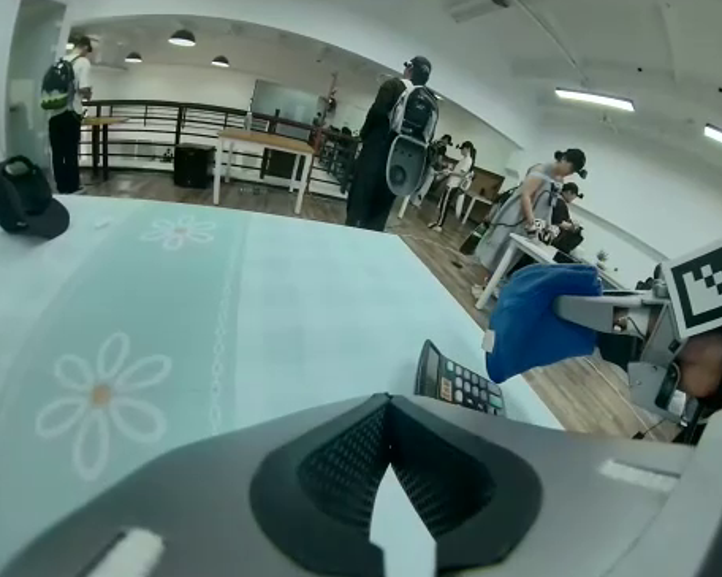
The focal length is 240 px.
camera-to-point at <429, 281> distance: 1.8 ft
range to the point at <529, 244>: 5.0 ft
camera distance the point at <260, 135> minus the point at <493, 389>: 6.8 ft
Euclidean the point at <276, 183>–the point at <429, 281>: 11.3 ft
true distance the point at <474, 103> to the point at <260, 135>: 11.3 ft
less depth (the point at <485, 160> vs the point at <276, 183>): The point at <276, 183>
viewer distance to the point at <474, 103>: 10.2 ft
